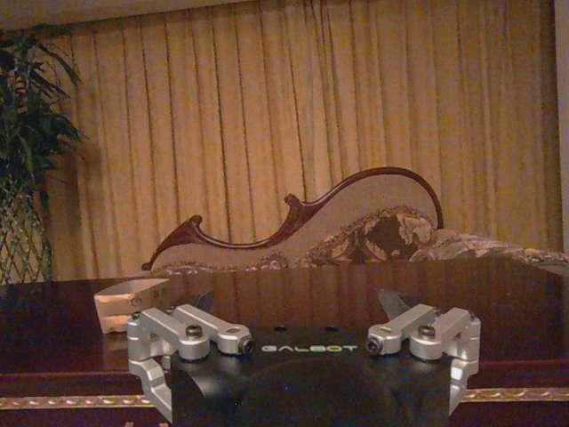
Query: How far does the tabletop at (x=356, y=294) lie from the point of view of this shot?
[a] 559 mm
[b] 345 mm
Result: [a]
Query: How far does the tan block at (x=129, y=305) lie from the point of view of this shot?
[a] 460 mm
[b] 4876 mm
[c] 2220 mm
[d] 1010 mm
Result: [a]
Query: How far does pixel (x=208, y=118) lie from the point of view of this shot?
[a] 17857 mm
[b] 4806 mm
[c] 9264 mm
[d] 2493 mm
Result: [d]
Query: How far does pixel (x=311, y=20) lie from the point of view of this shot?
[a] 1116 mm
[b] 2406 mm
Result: [b]
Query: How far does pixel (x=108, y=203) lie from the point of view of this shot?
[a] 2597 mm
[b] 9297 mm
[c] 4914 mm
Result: [a]
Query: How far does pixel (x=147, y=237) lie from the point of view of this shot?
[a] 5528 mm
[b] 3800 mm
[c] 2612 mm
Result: [c]
